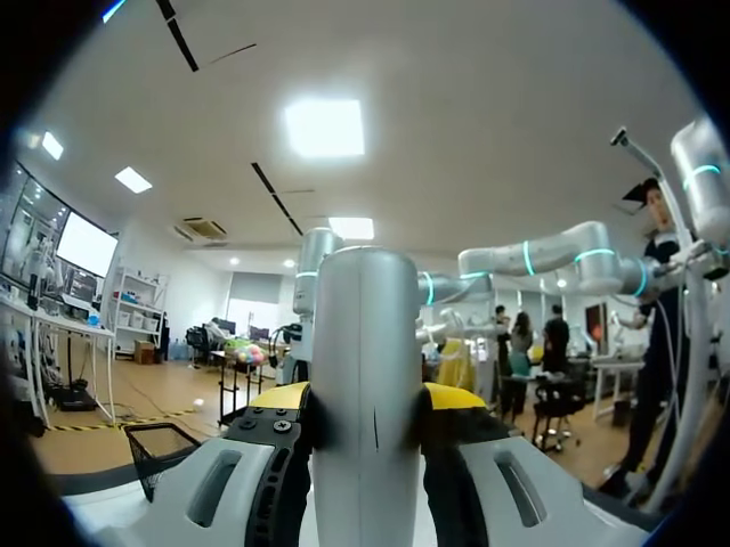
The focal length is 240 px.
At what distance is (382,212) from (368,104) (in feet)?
5.33

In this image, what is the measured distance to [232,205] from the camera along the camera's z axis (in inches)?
112.57

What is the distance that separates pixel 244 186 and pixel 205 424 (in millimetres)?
2669

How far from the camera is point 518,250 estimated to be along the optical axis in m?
0.59

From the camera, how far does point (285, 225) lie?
3.46m

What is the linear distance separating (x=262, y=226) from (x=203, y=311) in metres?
2.97

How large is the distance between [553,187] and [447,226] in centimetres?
159.9

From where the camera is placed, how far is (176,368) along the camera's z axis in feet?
10.04

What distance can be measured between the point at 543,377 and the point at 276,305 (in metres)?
5.20

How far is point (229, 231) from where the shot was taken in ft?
12.01

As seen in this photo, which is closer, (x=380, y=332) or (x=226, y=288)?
(x=380, y=332)

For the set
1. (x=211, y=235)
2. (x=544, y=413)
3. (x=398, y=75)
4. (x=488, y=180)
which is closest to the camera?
(x=398, y=75)

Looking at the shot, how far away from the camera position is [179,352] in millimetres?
3806

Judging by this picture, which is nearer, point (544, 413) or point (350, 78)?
point (350, 78)

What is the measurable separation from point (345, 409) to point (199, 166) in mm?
3065

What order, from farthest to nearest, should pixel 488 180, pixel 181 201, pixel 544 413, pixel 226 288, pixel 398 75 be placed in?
1. pixel 226 288
2. pixel 181 201
3. pixel 488 180
4. pixel 544 413
5. pixel 398 75

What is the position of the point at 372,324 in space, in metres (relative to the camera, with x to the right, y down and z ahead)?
(0.001, 0.015, 0.087)

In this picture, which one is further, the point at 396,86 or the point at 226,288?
the point at 226,288

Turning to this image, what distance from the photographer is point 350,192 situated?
2655mm

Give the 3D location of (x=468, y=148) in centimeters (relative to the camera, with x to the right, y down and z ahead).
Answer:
(88.4, -121.8, 182.6)

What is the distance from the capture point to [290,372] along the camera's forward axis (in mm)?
442

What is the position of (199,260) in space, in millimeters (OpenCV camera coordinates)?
(-3946, -506, 4519)

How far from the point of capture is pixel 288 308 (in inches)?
205.28
